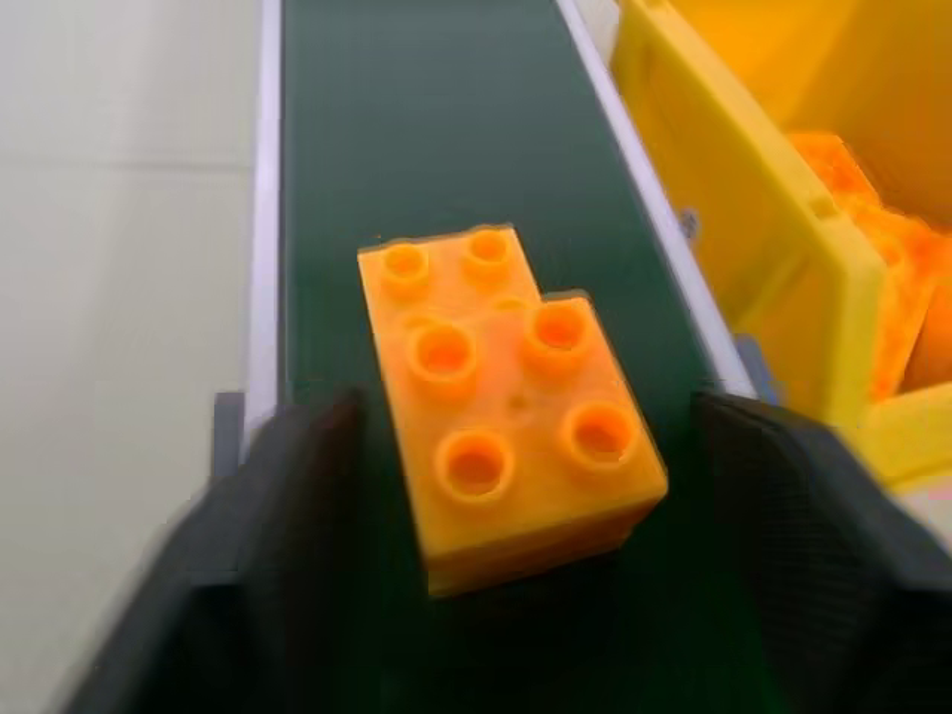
How wide do my fingers need to spread to hold the block? Use cm. 3.6 cm
Work out how long the block is. Use cm. 6.0 cm
